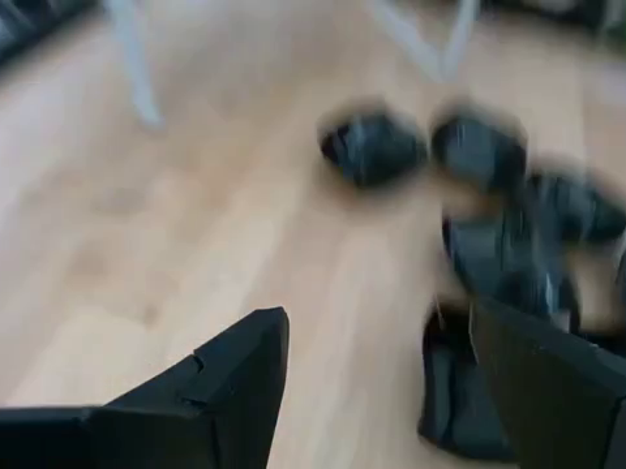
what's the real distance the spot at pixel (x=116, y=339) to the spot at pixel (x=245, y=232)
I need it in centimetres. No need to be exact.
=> 11 cm
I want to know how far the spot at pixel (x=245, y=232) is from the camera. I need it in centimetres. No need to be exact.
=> Roughly 32 cm from the viewpoint.
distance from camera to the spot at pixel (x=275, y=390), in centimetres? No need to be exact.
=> Roughly 9 cm.
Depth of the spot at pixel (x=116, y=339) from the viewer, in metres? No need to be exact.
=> I'd estimate 0.26 m.
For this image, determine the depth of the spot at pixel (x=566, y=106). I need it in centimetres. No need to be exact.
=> I'd say 45 cm.
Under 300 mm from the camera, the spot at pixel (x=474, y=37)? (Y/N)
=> N
